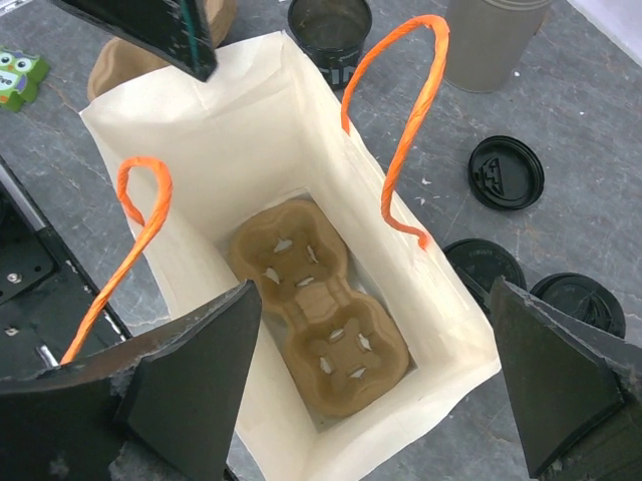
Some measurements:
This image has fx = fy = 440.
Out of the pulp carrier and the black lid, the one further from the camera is the black lid.
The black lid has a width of 3.7 inches.
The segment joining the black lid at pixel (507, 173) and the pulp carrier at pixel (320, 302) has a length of 10.5 inches.
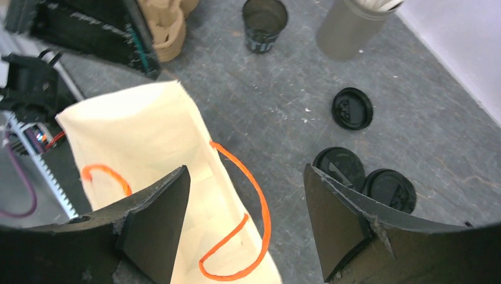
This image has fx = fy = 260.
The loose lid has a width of 3.5 inches.
